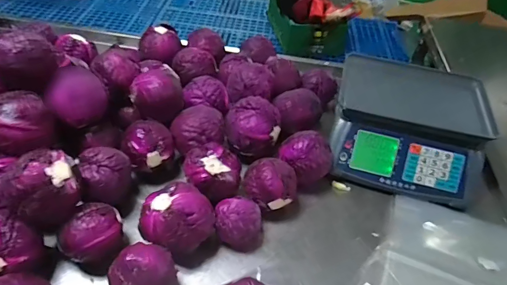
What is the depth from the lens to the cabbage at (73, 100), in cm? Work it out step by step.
Opposite edges: (44, 97), (109, 97)
Real size across the line of sight ~ 12.8 cm
Size in pixels = 109 - 44 = 65 px
Focal length ~ 360 px
Depth = focal length * real size / size in pixels = 360 * 12.8 / 65 = 70.9 cm
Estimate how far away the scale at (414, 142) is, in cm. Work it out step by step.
Opposite edges: (337, 98), (498, 134)
Real size across the line of sight ~ 39.0 cm
Size in pixels = sqrt((498 - 337)**2 + (134 - 98)**2) = 165 px
Depth = focal length * real size / size in pixels = 360 * 39.0 / 165 = 85.1 cm
